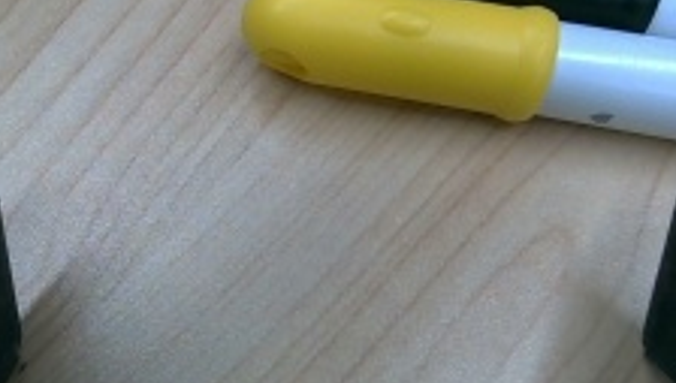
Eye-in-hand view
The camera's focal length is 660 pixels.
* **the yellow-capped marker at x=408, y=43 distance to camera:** 0.100 m.
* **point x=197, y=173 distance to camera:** 0.104 m.
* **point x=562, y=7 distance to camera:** 0.109 m.
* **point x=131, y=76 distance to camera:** 0.111 m.
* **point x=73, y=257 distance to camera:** 0.095 m.
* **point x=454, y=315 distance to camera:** 0.097 m.
